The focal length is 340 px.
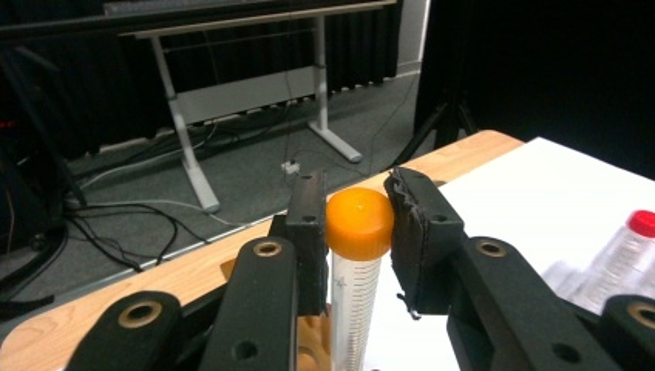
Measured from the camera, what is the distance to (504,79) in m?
1.21

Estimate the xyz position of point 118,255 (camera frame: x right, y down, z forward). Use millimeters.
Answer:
(-778, 258, 1238)

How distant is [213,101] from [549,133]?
137.0 cm

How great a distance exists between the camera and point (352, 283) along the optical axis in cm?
9.8

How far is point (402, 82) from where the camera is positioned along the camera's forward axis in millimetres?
2666

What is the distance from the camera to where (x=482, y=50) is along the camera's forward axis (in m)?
1.31

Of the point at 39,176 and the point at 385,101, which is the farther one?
the point at 385,101

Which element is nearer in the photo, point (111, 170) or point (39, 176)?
point (39, 176)

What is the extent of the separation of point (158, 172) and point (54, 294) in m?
0.73

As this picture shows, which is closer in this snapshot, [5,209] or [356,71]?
[5,209]

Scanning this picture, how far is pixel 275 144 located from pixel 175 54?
0.68m

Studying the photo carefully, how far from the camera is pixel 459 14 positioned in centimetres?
126.0

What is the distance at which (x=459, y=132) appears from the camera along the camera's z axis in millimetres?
1652

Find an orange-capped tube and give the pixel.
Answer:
(356,262)

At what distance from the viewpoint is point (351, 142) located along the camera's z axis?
1.87m

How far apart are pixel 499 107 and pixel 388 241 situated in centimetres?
136.6

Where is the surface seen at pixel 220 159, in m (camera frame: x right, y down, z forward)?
(-0.567, -0.139, 1.772)

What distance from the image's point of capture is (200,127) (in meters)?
2.00
